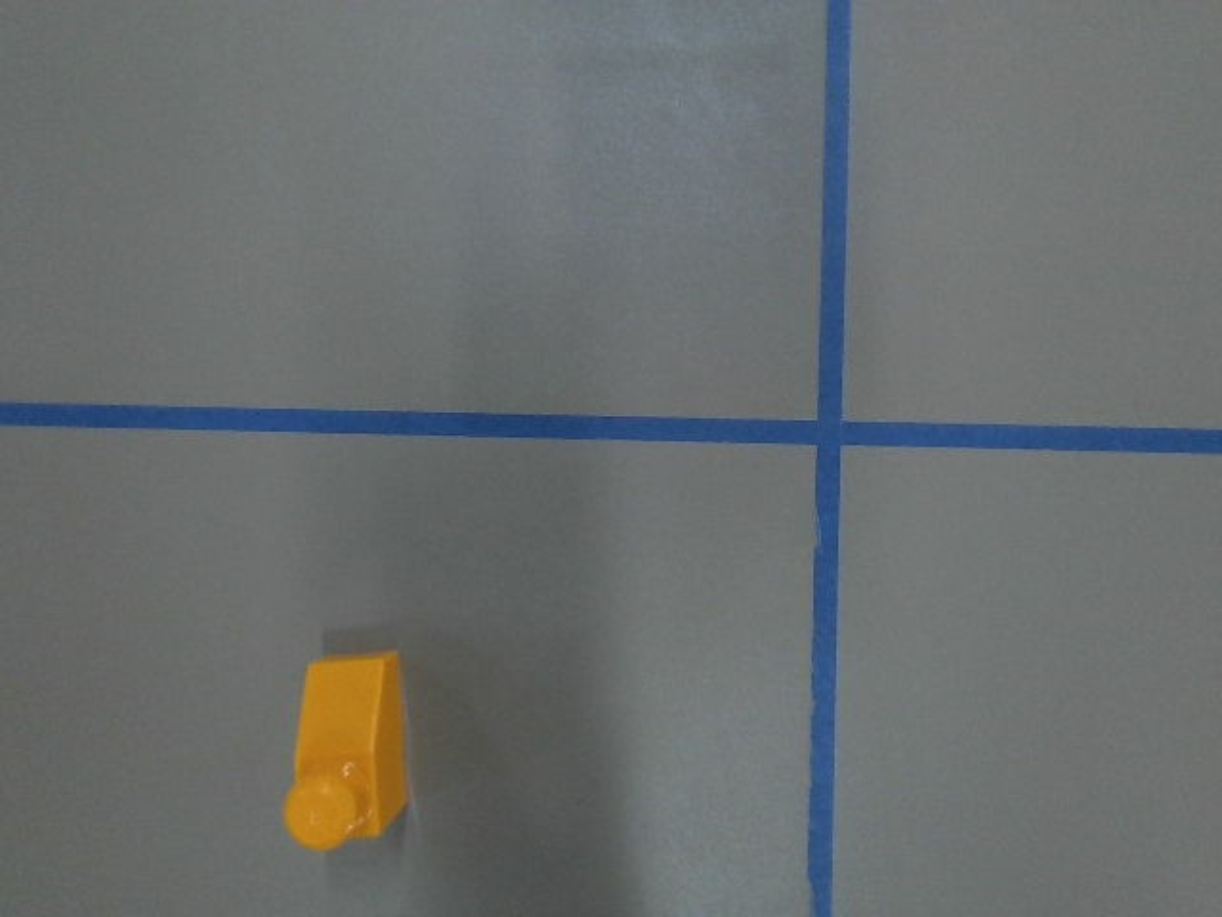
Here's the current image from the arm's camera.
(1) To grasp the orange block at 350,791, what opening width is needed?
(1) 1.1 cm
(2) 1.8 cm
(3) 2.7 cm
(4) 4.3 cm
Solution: 4
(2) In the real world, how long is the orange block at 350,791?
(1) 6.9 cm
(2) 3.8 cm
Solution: 1
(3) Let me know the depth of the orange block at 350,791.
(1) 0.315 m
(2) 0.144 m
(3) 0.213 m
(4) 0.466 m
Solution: 1
